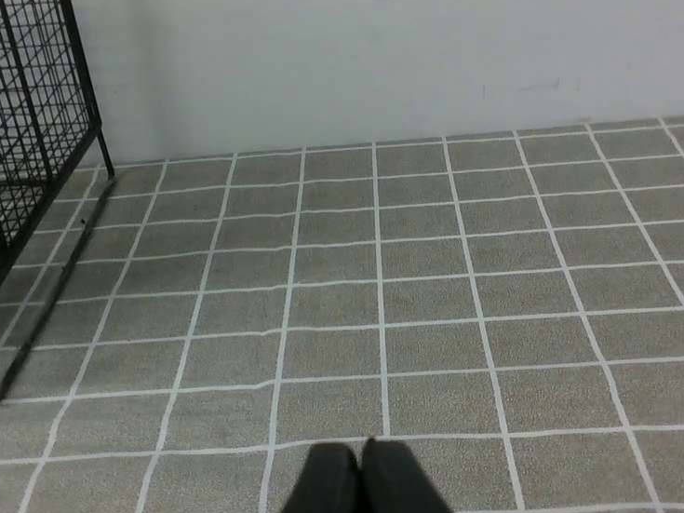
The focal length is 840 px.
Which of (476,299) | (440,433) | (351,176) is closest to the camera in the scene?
(440,433)

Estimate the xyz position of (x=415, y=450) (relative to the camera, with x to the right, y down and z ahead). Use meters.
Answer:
(0.030, 0.080, 0.347)

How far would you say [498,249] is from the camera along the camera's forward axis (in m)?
0.47

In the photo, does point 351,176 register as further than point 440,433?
Yes

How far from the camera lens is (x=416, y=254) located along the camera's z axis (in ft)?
1.54

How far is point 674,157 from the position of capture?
53.0 centimetres

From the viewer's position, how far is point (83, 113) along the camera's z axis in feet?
1.88

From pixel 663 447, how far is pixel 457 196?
0.720ft

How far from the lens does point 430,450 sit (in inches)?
13.65

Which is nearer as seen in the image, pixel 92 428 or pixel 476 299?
pixel 92 428

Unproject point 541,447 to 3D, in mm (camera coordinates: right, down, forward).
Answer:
(81, 78, 343)

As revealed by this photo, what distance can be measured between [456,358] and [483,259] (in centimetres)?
8.5

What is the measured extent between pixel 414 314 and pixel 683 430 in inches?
5.39

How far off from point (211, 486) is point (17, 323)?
0.17 m

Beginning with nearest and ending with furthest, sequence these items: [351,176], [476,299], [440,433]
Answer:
[440,433] → [476,299] → [351,176]

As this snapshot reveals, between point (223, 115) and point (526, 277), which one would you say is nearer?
point (526, 277)

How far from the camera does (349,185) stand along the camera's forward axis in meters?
0.54

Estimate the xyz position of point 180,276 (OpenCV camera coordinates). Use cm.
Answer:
(-9.1, 1.2, 47.2)

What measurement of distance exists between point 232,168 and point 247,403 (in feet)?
0.78

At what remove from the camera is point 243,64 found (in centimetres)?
56.1

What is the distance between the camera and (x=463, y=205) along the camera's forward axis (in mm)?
509

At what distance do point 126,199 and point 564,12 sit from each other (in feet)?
1.00

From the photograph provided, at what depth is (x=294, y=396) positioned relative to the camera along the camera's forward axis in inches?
15.03
